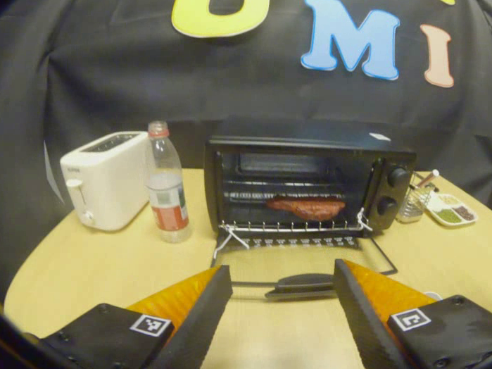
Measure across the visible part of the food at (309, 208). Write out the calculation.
Actual size ~ 13.1 cm
Opposite edges: (269, 208), (342, 209)
Apparent size = sqrt((342 - 269)**2 + (209 - 208)**2) = 73 px
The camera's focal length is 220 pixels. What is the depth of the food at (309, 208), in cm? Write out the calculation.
Depth = focal length * actual size / apparent size = 220 * 13.1 / 73 = 39.5 cm
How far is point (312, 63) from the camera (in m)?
0.622
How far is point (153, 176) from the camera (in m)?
0.326
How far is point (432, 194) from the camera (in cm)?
56.5
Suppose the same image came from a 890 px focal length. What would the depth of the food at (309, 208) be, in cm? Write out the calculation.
Depth = focal length * actual size / apparent size = 890 * 13.1 / 73 = 159.7 cm
